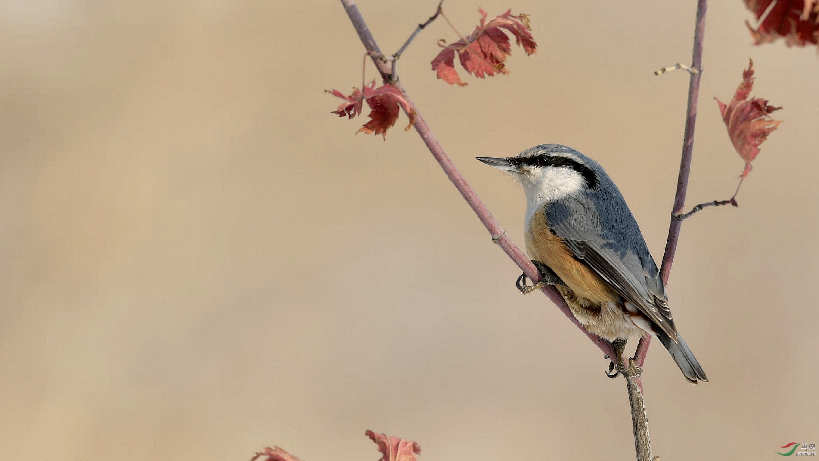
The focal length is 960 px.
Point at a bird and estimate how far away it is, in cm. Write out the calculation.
Position in the image: (593, 250)
Endpoints: (524, 150), (691, 383)
Apparent size = √((691 − 524)² + (383 − 150)²) = 287 px
Actual size ≈ 11.6 cm
Distance from the camera = focal length × actual size / apparent size = 960 × 11.6 / 287 = 38.8 cm
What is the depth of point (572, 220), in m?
0.398
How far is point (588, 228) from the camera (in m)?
0.394
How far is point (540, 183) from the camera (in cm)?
41.3
